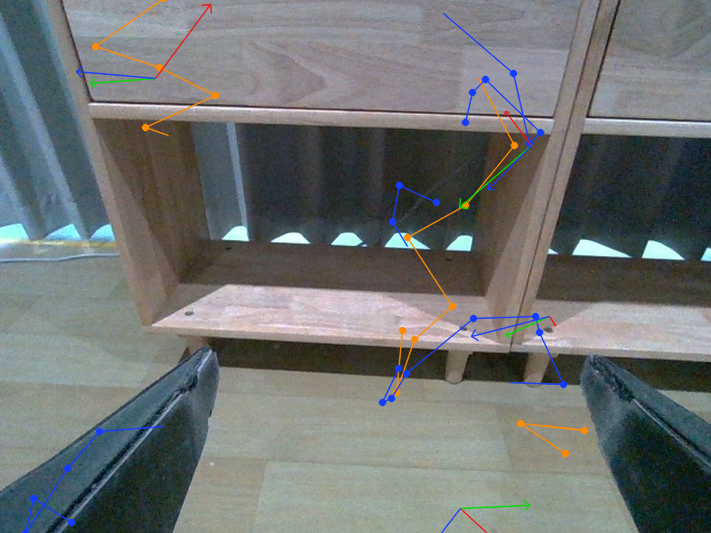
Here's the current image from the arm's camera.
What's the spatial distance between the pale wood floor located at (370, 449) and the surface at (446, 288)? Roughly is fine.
roughly 305 mm

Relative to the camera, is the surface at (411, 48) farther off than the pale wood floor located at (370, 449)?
No.

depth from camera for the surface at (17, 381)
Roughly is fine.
About 778 mm.

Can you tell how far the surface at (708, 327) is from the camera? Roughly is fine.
Roughly 744 mm.

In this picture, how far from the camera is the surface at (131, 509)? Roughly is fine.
Depth: 71 mm.

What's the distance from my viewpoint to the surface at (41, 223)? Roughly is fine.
Approximately 1063 mm.

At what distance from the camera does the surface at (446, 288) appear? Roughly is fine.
Looks like 820 mm.

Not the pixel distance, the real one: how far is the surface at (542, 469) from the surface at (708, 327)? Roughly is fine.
Just about 374 mm.

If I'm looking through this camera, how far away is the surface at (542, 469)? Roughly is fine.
The surface at (542, 469) sits about 661 mm away.

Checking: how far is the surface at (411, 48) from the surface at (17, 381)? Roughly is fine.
Estimated: 822 mm.

